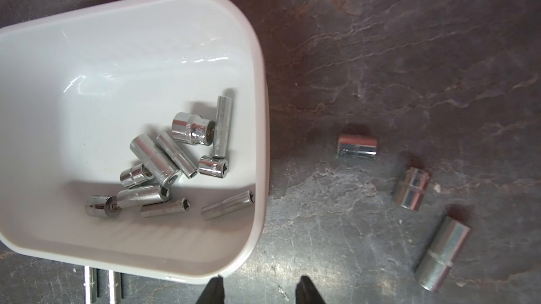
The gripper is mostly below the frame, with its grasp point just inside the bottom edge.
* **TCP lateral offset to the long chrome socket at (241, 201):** Left: 0.014 m
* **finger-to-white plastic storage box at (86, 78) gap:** 0.254 m
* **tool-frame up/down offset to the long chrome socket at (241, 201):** Down: 0.025 m
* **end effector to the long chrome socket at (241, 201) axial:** 0.093 m
